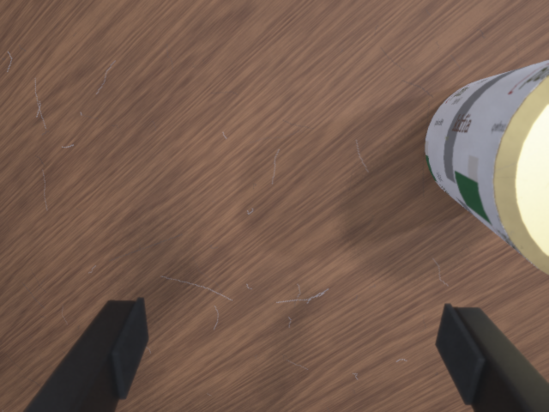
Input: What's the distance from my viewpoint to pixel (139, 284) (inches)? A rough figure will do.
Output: 11 inches
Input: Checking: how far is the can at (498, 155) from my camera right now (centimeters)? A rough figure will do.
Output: 11 centimeters
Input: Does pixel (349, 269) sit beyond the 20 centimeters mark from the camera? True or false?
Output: true
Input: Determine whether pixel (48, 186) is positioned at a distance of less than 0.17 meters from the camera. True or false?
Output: false
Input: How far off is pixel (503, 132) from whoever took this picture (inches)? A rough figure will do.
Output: 4 inches
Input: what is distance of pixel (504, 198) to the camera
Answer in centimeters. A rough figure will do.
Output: 11 centimeters
